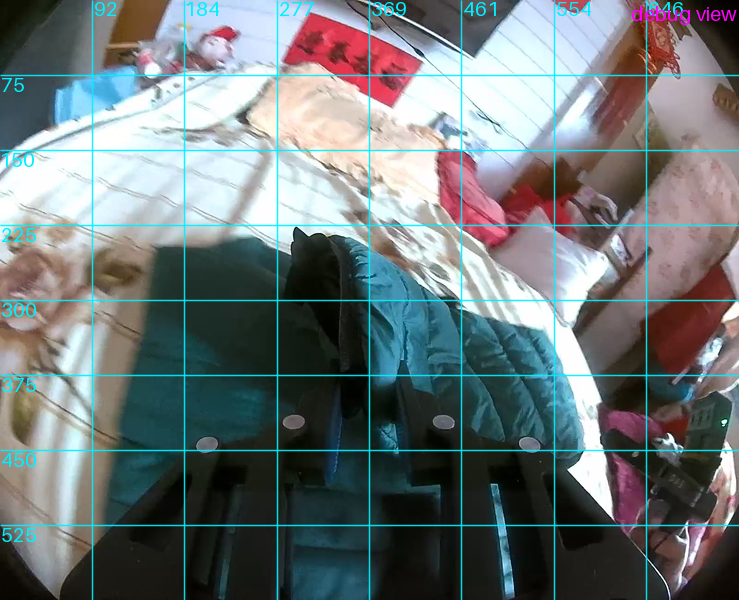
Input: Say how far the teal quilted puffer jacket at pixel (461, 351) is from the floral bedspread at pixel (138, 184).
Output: 0.454 m
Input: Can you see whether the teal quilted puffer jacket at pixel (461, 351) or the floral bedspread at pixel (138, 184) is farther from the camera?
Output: The floral bedspread
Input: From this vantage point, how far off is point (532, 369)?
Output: 0.156 m
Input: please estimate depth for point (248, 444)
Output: 0.068 m
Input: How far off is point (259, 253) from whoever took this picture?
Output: 0.261 m
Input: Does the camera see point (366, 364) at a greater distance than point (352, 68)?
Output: No
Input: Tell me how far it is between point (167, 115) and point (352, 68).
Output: 0.708 m
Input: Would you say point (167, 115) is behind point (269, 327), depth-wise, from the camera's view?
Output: Yes
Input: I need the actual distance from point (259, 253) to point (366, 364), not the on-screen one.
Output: 0.202 m
